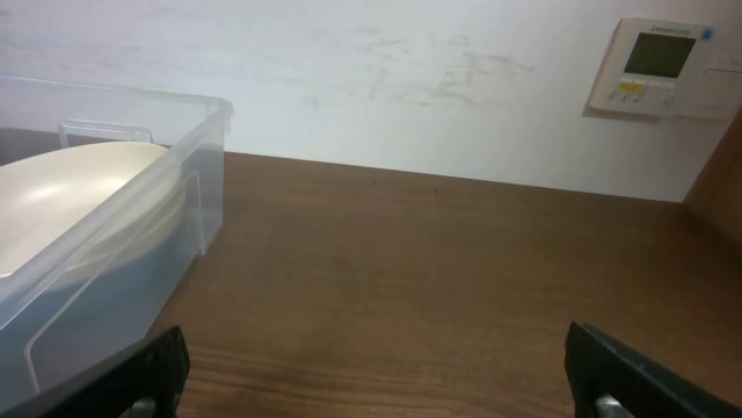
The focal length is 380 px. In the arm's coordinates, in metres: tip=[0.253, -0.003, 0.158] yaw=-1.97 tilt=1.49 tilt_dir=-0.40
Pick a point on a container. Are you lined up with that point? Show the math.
Container: at (138, 243)
Going straight down, the gripper lands: below the picture
Gap right in the picture ~ -0.151 m
Gap up in the picture ~ 0.148 m
Picture right, in the arm's axes = (cos(yaw), sin(yaw)) = (cos(-1.97), sin(-1.97)) = (-0.389, -0.921)
Picture up, in the arm's axes = (-sin(yaw), cos(yaw)) = (0.921, -0.389)
Move = gap right * picture right + gap up * picture up = -0.151 * (-0.389, -0.921) + 0.148 * (0.921, -0.389) = (0.195, 0.081) m
Goal = tip + move = (0.253, -0.003) + (0.195, 0.081) = (0.448, 0.078) m
Length of the move = sqrt(0.195**2 + 0.081**2) = 0.211 m
Lined up (within 0.02 m)? 0.211 >= 0.02, so no
